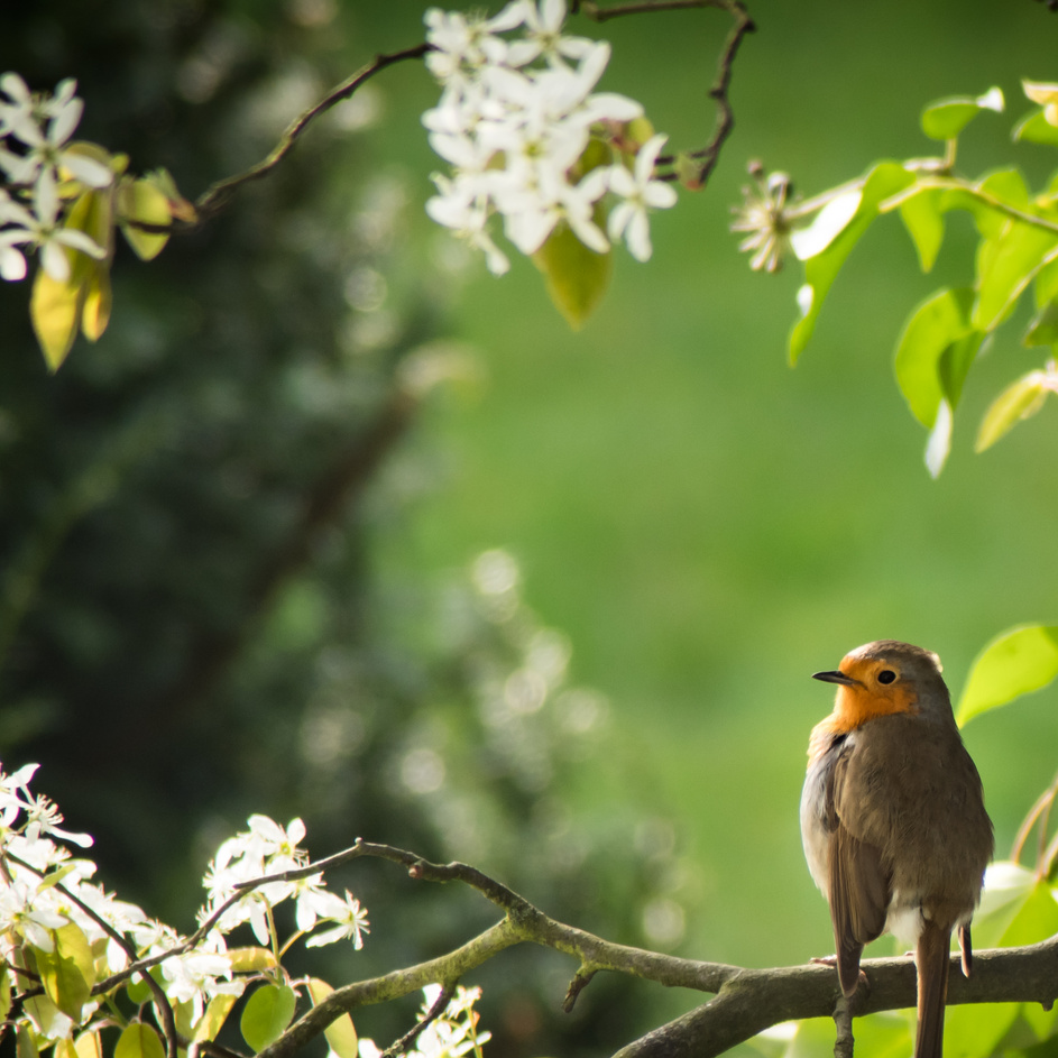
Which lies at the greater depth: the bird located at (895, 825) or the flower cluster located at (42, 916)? The bird.
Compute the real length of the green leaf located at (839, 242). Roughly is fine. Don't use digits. Seventy-two millimetres.
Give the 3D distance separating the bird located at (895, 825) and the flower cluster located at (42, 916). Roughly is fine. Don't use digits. Two hundred ninety-eight millimetres.
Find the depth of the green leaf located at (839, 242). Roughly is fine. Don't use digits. Six hundred thirty-three millimetres.
